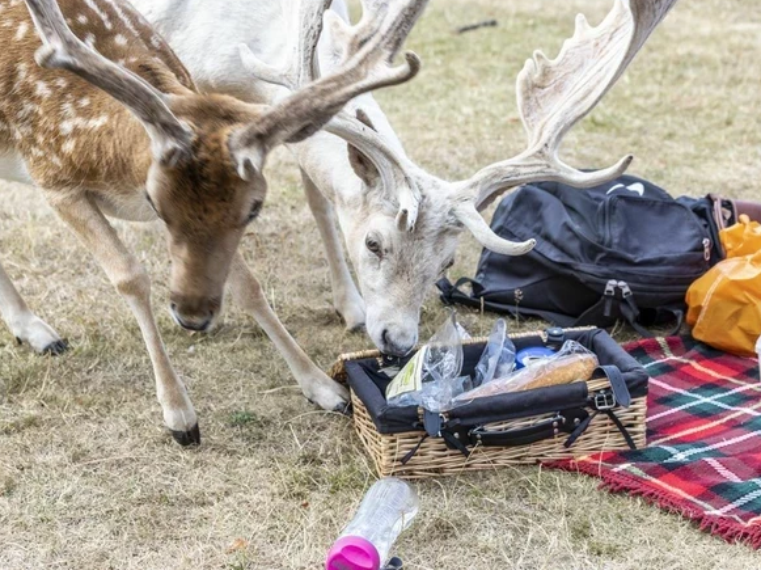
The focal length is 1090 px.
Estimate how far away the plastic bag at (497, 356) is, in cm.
401.6
